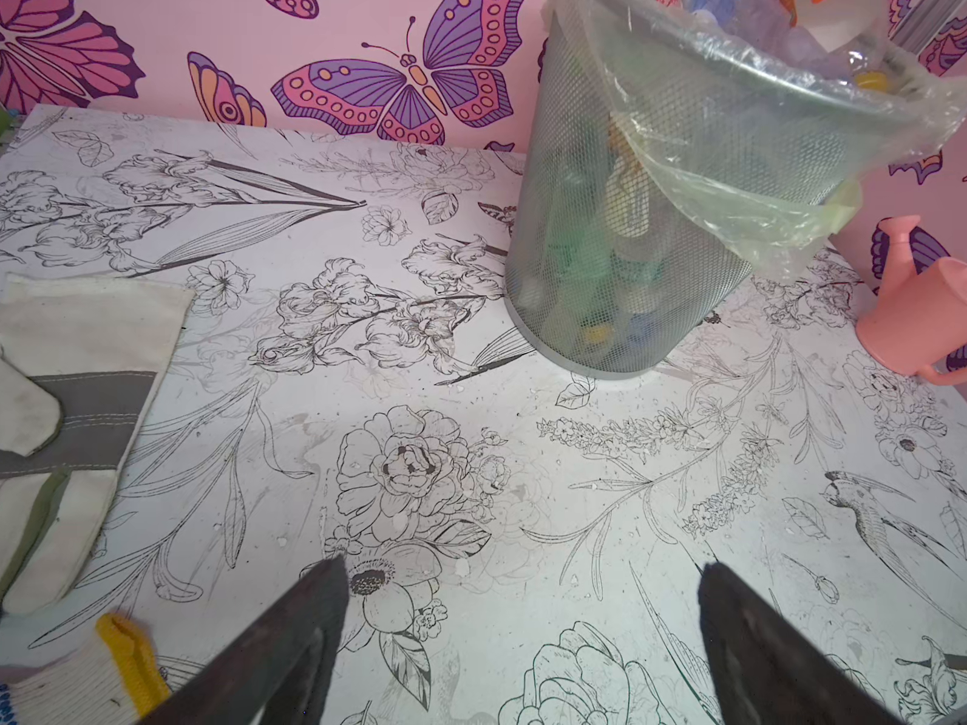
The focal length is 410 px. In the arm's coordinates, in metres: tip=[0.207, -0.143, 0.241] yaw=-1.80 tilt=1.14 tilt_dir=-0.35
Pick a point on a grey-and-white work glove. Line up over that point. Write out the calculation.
Grey-and-white work glove: pixel (57, 401)
Going straight down, the gripper lands at: (438, 653)
Offset right in the picture: about -0.288 m
Offset up in the picture: about 0.135 m
Picture right, in the arm's axes = (cos(yaw), sin(yaw)) = (cos(-1.80), sin(-1.80)) = (-0.227, -0.974)
Picture up, in the arm's axes = (-sin(yaw), cos(yaw)) = (0.974, -0.227)
Move = offset right * picture right + offset up * picture up = -0.288 * (-0.227, -0.974) + 0.135 * (0.974, -0.227) = (0.197, 0.250) m
Goal = tip + move = (0.207, -0.143) + (0.197, 0.250) = (0.404, 0.107) m
Distance to move = sqrt(0.197^2 + 0.250^2) = 0.318 m
Lined up to begin with (within 0.02 m)? 0.318 >= 0.02, so no
